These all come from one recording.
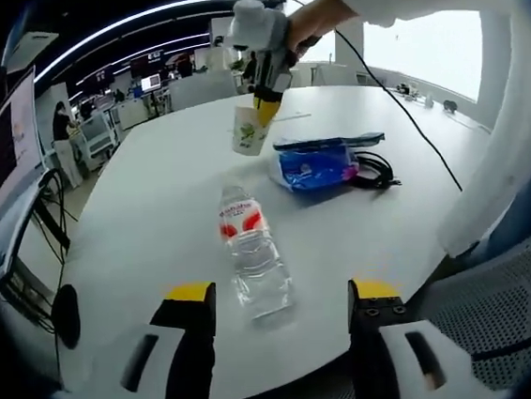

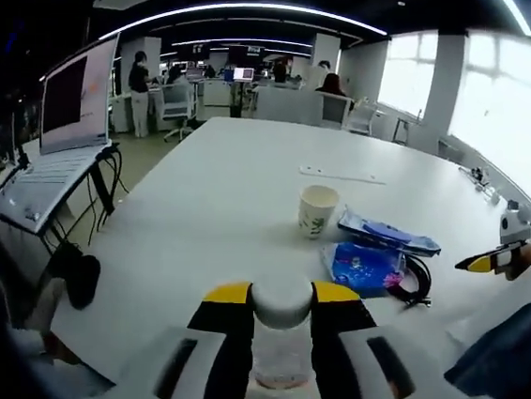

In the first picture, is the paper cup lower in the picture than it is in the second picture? no
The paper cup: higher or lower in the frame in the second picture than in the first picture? lower
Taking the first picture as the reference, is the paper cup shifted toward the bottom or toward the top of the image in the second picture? toward the bottom
